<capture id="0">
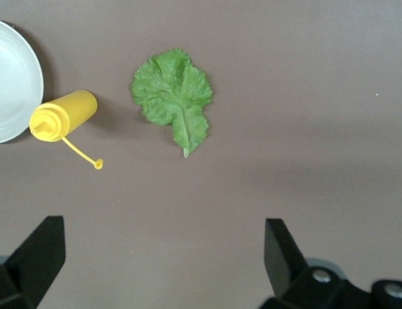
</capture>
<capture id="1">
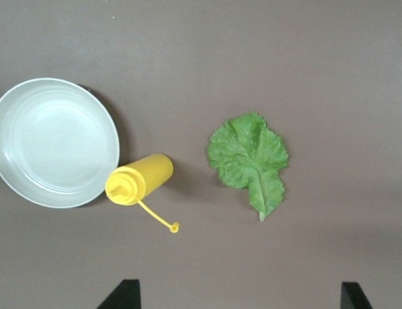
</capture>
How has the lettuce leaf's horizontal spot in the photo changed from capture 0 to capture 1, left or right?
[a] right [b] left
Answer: a
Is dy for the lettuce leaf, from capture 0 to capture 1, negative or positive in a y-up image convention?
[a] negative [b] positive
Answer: a
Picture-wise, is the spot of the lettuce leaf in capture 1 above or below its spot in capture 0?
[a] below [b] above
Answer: a
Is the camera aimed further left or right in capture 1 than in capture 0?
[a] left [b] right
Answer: a
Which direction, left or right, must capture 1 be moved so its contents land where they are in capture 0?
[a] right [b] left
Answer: b
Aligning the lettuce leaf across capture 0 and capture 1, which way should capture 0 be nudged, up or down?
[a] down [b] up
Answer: a
